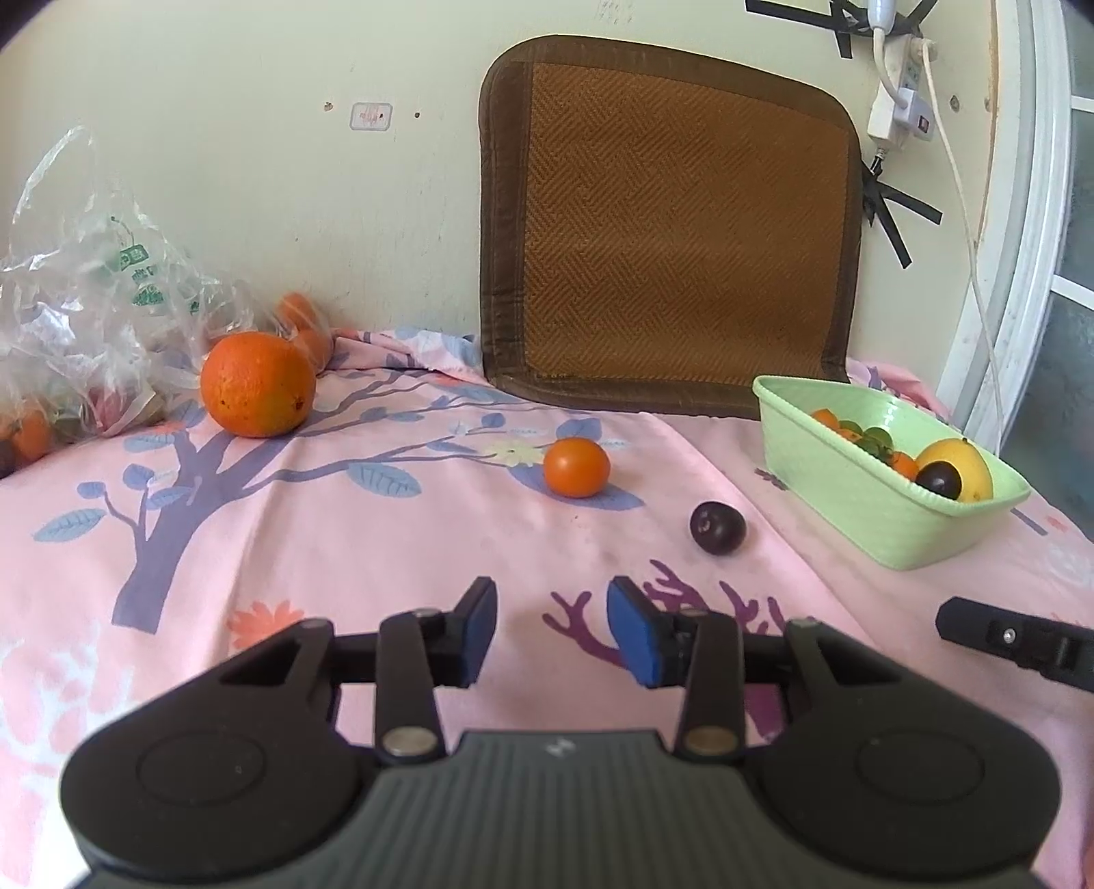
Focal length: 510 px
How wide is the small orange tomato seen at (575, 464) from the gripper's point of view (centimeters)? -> 3.3 cm
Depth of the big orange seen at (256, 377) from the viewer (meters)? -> 0.239 m
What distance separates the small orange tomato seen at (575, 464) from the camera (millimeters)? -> 245 mm
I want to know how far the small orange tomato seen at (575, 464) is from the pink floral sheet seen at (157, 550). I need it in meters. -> 0.199 m
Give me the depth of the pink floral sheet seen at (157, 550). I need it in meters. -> 0.166 m
